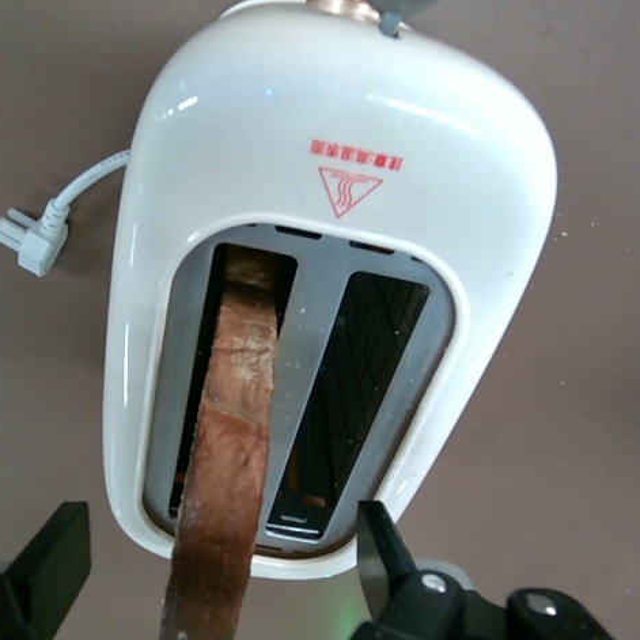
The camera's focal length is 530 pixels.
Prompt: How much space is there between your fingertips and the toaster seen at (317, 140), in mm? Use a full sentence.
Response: The Euclidean distance from the gripper fingertips to the toaster seen at (317, 140) is 115 millimetres.

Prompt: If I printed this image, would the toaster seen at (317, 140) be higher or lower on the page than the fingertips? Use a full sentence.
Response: In the image, the toaster seen at (317, 140) appears higher than the fingertips.

